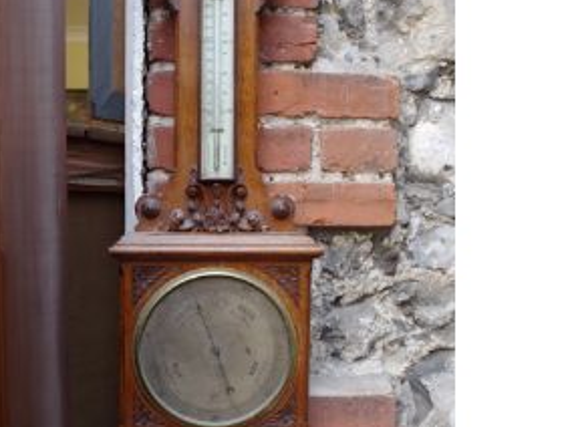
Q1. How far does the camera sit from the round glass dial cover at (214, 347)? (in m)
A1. 1.154

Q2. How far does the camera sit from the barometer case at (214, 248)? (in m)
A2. 1.145

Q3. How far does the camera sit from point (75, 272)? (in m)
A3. 1.362

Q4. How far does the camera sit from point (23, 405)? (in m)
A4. 1.286

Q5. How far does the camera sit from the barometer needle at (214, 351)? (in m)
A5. 1.155

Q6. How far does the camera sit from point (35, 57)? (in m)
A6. 1.273

